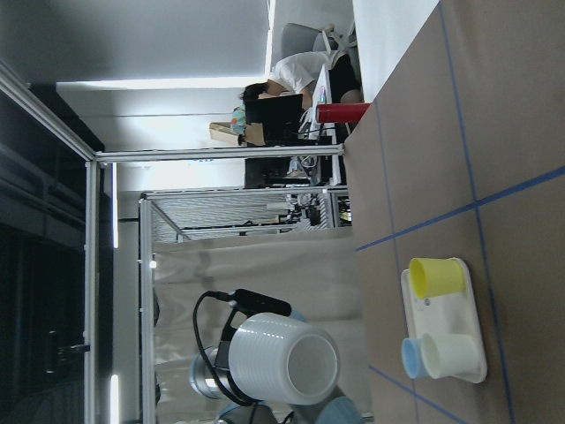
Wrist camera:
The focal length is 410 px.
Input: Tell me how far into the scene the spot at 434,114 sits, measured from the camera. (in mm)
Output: About 821mm.
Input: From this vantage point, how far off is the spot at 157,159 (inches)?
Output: It's about 57.7in away.
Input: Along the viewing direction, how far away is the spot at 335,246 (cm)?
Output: Maybe 205.2cm.
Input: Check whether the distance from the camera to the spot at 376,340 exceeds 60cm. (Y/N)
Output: Y.
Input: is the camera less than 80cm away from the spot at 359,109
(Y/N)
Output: N.
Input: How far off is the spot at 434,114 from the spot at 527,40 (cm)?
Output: Straight line: 27.6cm.
